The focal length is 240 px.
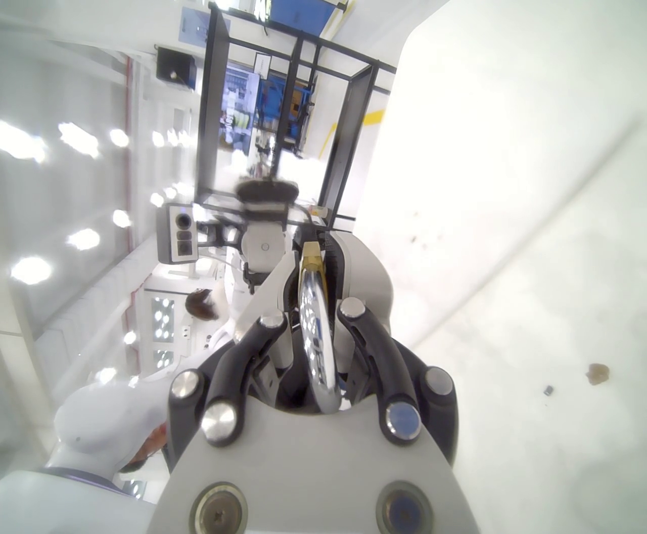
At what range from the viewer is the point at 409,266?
326mm

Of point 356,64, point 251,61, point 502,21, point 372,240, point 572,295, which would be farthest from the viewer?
point 251,61

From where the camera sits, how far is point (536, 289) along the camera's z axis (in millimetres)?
176

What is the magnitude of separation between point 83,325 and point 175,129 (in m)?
3.55

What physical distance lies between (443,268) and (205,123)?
0.99 m

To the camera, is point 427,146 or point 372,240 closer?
point 427,146

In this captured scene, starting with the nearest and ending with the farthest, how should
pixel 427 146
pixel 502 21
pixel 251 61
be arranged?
pixel 502 21, pixel 427 146, pixel 251 61

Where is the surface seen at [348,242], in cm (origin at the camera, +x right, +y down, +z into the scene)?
(1.3, -0.6, 10.0)

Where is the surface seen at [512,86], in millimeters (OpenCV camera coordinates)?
(184, -158, 209)

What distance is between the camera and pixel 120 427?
358 millimetres

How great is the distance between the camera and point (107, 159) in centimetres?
352.4

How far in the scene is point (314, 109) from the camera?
3.57 m

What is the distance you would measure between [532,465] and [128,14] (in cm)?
426.6

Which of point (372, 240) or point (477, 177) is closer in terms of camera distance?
point (477, 177)

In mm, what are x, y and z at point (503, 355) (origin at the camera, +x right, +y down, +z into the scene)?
(156, 82, 193)

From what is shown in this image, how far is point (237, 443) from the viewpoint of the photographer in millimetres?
55

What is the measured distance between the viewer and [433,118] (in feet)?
1.03

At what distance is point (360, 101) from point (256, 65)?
100.68 inches

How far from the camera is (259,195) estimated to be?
0.730 feet

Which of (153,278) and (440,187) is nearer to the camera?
(440,187)

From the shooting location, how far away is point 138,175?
4.13 metres

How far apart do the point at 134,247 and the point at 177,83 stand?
10.038 ft

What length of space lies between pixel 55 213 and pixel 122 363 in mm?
2938
